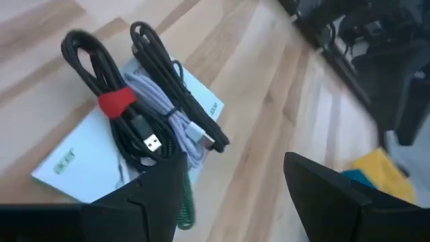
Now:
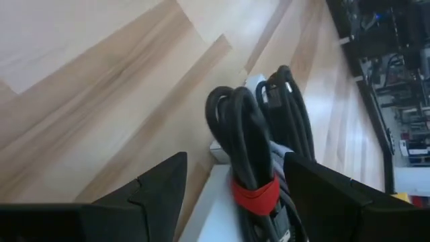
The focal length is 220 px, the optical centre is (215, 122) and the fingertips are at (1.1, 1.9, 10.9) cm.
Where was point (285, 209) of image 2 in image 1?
[142, 117]
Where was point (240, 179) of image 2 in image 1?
[94, 91]
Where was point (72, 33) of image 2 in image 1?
out of view
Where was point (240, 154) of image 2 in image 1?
[80, 67]
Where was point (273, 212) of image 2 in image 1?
[128, 117]
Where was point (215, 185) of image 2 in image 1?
[95, 109]
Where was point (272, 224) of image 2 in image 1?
[127, 125]
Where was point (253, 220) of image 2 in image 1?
[115, 125]
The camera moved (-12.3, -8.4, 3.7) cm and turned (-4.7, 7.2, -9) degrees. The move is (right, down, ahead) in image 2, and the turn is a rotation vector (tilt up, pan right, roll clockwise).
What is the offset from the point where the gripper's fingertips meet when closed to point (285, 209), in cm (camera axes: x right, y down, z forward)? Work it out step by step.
In image 1: (142, 117)
Lens distortion: small
Corrected for the turn = (142, 117) rotated by (4.7, -7.2, 9) degrees = (112, 84)
Shift in x = 112 - 285 = -173 px
Pixels from centre = 112 - 215 = -103 px
Depth = (focal length * move right - pixels from centre * move ahead) / shift = (220 * (-12.3) - (-103) * 3.7) / (-173) = (-2706 - (-381.1)) / (-173) = -2324.9 / (-173) = 13.4 cm
Right of the camera = (x - centre x) * depth / focal length = (285 - 215) * 13.4 / 220 = 4.3 cm
Down from the camera = (y - centre y) * depth / focal length = (209 - 122) * 13.4 / 220 = 5.3 cm
From the fingertips = (right, down, depth) - fingertips = (4.3, 5.3, 13.4) - (1.1, 1.9, 10.9) = (3.2, 3.4, 2.5) cm
If I closed now, would that point be between the fingertips? no
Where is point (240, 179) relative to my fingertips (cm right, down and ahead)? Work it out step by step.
In image 1: (94, 91)
Lens distortion: small
Corrected for the turn = (94, 91) rotated by (4.7, -7.2, 9) degrees = (61, 46)
Shift in x = 61 - 240 = -179 px
Pixels from centre = 61 - 215 = -154 px
Depth = (focal length * move right - pixels from centre * move ahead) / shift = (220 * (-12.3) - (-154) * 3.7) / (-179) = (-2706 - (-569.8)) / (-179) = -2136.2 / (-179) = 11.9 cm
Right of the camera = (x - centre x) * depth / focal length = (240 - 215) * 11.9 / 220 = 1.4 cm
Down from the camera = (y - centre y) * depth / focal length = (179 - 122) * 11.9 / 220 = 3.1 cm
From the fingertips = (right, down, depth) - fingertips = (1.4, 3.1, 11.9) - (1.1, 1.9, 10.9) = (0.3, 1.2, 1.0) cm
If I closed now, would that point be between the fingertips? maybe
